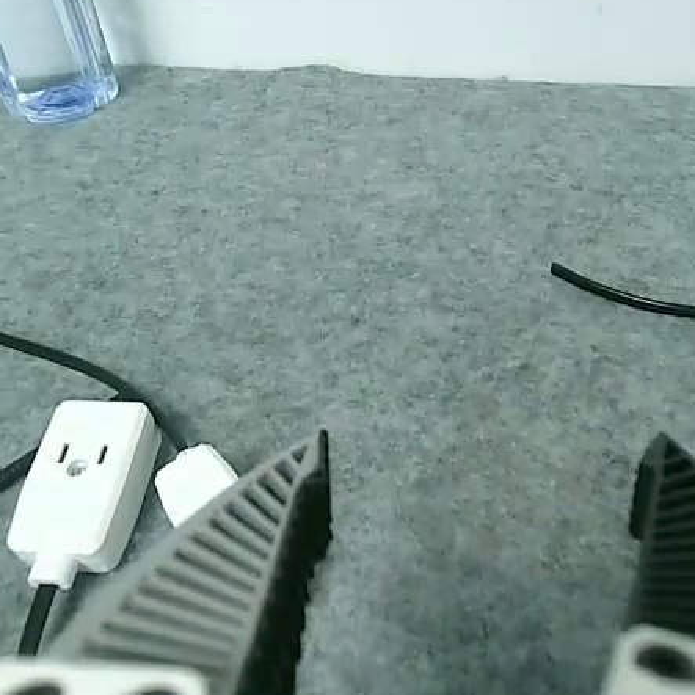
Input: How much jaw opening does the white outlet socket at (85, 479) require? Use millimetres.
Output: ~34 millimetres
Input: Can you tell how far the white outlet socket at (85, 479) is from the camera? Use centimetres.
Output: ~21.0 centimetres
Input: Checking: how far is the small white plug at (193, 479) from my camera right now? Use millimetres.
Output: ~199 millimetres
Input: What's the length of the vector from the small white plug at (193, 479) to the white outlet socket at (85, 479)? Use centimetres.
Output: ~3.7 centimetres
